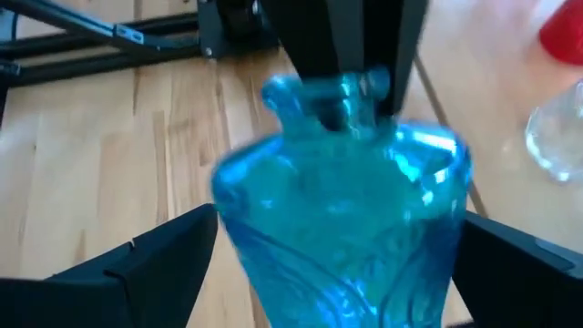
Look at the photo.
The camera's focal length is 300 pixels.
Q1. Turned a quarter turn counterclockwise, would the ribbed red vase @ x=561, y=31 sit above the teal-blue vase @ x=339, y=195 in the picture?
A1. yes

Q2. If a visual-servo error is the teal-blue vase @ x=339, y=195's pixel position minus the ribbed red vase @ x=561, y=31's, does the x part of that error point right or left?
A2. left

